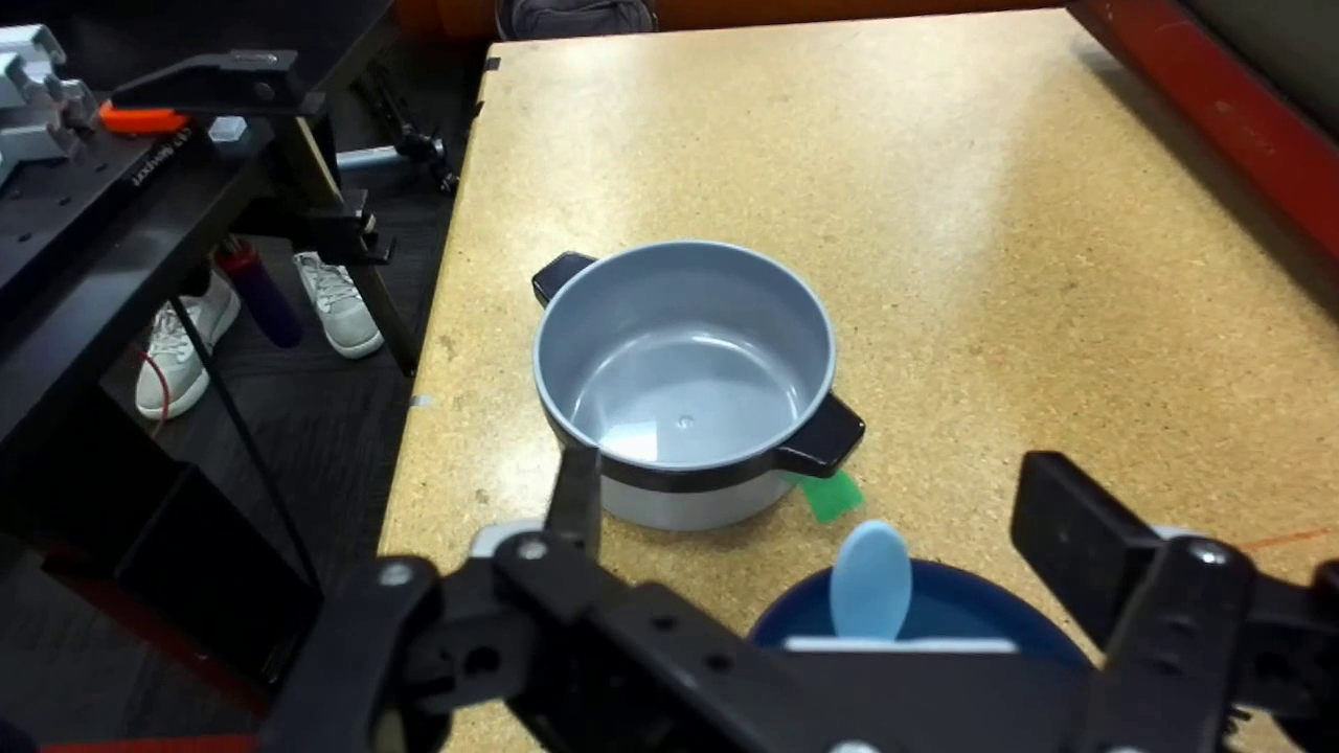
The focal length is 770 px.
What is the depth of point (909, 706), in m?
0.085
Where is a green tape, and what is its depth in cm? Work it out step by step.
Location: (832, 499)
Edge pixels: (808, 502), (850, 475)
Size in pixels = sqrt((850 - 808)^2 + (502 - 475)^2) = 50 px
Real size: about 2.3 cm
Distance from the camera = focal length * real size / size in pixels = 770 * 2.3 / 50 = 35.4 cm
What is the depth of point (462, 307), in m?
0.411
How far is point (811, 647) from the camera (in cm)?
9.8
